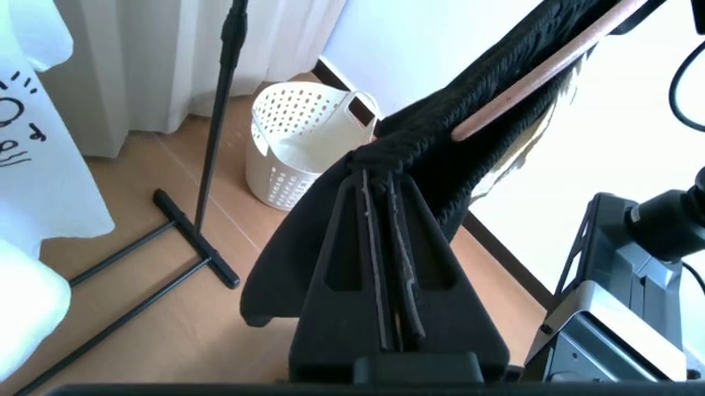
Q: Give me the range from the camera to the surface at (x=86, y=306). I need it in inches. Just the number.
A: 36.8
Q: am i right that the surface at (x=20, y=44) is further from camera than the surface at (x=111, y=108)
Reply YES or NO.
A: NO
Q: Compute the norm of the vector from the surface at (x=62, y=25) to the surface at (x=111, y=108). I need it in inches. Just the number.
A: 22.3
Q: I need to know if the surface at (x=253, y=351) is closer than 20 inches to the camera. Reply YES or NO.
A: NO
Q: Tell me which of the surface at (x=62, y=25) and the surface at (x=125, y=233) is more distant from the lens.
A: surface at (x=125, y=233)
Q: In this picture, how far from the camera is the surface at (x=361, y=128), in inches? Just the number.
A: 50.6
